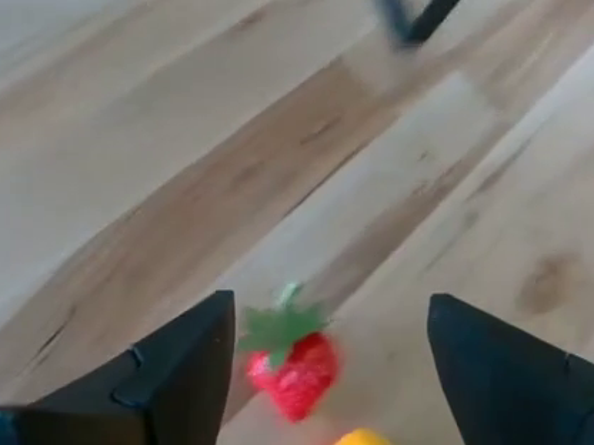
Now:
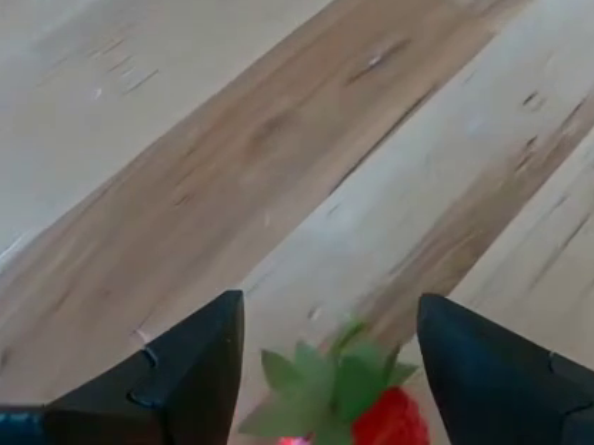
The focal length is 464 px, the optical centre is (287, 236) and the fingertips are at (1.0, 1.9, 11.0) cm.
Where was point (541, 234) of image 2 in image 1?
[425, 249]
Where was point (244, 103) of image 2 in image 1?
[228, 158]
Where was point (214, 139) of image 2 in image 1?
[207, 181]
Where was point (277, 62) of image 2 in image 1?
[251, 131]
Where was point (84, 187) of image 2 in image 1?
[120, 210]
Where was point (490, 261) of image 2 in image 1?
[390, 265]
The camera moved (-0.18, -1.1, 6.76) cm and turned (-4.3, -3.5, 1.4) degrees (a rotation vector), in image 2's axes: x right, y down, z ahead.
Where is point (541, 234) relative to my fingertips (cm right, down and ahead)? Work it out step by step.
In image 1: (425, 249)
Lens distortion: small
With the camera's turn undone = (425, 249) rotated by (4.3, 3.5, -1.4) degrees = (456, 210)
Disparity in x = 456 − 541 = -85 px
Pixels from centre = 456 − 287 = 169 px
Depth = (focal length × move right − pixels from centre × move ahead) ÷ disparity = (464 × (-0.18) − 169 × 6.76) ÷ (-85) = (-83.52 − 1142.44) ÷ (-85) = -1225.96 ÷ (-85) = 14.4 cm
Right of the camera = (x − centre x) × depth ÷ focal length = (541 − 287) × 14.4 ÷ 464 = 7.9 cm
Down from the camera = (y − centre y) × depth ÷ focal length = (234 − 236) × 14.4 ÷ 464 = -0.1 cm
From the fingertips = (right, down, depth) − fingertips = (7.9, -0.1, 14.4) − (1.0, 1.9, 11.0) = (6.9, -2.0, 3.4) cm
Between the fingers? no
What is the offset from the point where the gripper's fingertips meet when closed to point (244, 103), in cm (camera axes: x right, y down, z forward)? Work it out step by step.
In image 1: (228, 158)
Lens distortion: small
With the camera's turn undone = (228, 158) rotated by (4.3, 3.5, -1.4) degrees = (254, 123)
Disparity in y = 123 − 103 = 20 px
Pixels from centre = 123 − 236 = -113 px
Depth = (focal length × move down − pixels from centre × move ahead) ÷ disparity = (464 × (-1.1) − (-113) × 6.76) ÷ 20 = (-510.4 − (-763.88)) ÷ 20 = 253.48 ÷ 20 = 12.7 cm
Right of the camera = (x − centre x) × depth ÷ focal length = (244 − 287) × 12.7 ÷ 464 = -1.2 cm
Down from the camera = (y − centre y) × depth ÷ focal length = (103 − 236) × 12.7 ÷ 464 = -3.6 cm
From the fingertips = (right, down, depth) − fingertips = (-1.2, -3.6, 12.7) − (1.0, 1.9, 11.0) = (-2.2, -5.5, 1.7) cm
Between the fingers? no
